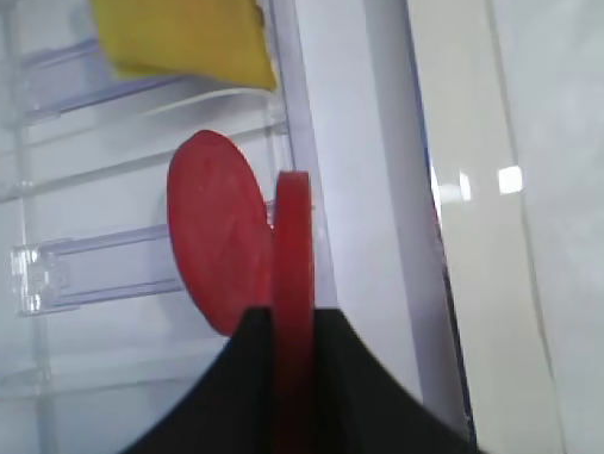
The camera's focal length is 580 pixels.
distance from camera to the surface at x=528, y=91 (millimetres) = 243
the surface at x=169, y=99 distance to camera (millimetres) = 306
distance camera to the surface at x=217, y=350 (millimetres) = 293
